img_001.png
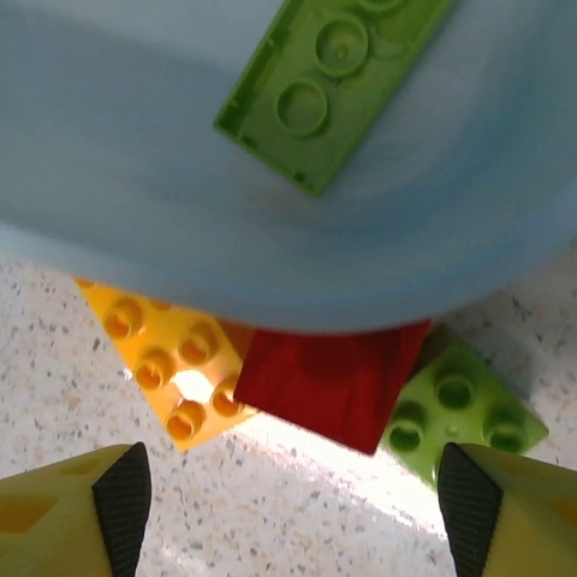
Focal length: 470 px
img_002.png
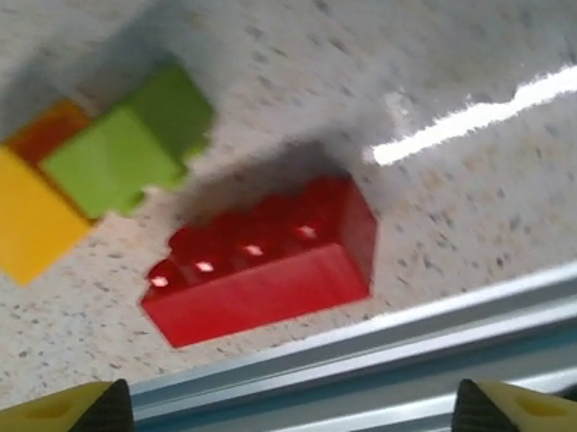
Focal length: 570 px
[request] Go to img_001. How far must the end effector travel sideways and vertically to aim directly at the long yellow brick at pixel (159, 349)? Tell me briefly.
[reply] The offset is 0.04 metres left and 0.00 metres up.
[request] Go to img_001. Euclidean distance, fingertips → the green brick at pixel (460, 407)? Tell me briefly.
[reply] roughly 0.04 metres
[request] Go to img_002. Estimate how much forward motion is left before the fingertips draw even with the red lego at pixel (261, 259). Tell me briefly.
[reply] About 0.05 metres.
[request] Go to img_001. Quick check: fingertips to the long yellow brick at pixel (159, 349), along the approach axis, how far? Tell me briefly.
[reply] Roughly 0.04 metres.
